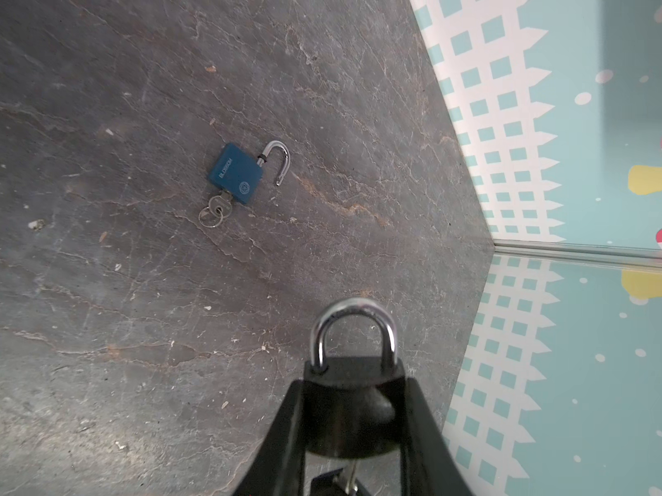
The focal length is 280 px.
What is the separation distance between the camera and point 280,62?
0.274 meters

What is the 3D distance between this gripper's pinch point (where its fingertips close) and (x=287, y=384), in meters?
0.243

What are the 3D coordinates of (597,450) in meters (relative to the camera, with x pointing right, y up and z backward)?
(0.487, -0.346, -0.484)

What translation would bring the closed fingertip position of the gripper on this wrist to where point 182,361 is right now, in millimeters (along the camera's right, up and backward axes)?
(-127, -40, -145)

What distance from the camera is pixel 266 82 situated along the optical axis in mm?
267

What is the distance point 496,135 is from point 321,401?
0.635 m

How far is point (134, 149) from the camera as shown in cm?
20.6

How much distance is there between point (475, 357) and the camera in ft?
2.259

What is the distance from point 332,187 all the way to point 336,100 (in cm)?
9.6

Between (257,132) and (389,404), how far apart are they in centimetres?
25.0

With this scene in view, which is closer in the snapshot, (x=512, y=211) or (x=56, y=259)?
(x=56, y=259)

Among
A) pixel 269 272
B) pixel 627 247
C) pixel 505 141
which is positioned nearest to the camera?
pixel 269 272

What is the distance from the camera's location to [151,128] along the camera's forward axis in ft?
0.694

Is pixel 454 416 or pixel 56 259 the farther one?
pixel 454 416

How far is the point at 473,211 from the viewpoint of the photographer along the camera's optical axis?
0.631 metres

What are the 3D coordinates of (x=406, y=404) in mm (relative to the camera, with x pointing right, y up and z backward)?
(22, -43, -80)

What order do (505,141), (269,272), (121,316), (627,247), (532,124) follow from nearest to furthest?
(121,316), (269,272), (532,124), (505,141), (627,247)

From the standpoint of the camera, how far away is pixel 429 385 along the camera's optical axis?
0.546m

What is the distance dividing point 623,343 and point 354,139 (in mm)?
676

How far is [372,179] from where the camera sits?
0.382 m

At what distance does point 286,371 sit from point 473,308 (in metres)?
0.547

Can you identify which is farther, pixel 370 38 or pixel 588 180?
pixel 588 180

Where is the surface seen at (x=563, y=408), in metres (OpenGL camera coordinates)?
(0.474, -0.304, -0.540)

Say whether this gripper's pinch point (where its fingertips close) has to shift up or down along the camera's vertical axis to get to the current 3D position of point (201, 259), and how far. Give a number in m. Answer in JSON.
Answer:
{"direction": "up", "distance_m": 0.040}

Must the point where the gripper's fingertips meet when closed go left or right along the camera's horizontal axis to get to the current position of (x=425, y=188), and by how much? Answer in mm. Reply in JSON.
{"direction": "right", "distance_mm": 162}

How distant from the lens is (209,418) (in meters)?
0.259

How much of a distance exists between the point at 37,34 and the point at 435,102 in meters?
0.489
